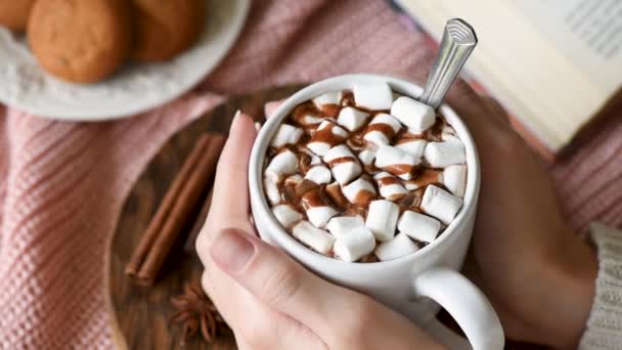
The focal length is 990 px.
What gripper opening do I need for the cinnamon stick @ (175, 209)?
~1.5 centimetres
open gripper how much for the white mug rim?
~9.0 centimetres
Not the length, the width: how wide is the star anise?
~2.9 centimetres
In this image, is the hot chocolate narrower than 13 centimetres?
yep
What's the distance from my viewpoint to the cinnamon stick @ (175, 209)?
~50.4 centimetres
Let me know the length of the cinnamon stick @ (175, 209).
~8.6 centimetres
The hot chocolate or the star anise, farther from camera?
the star anise
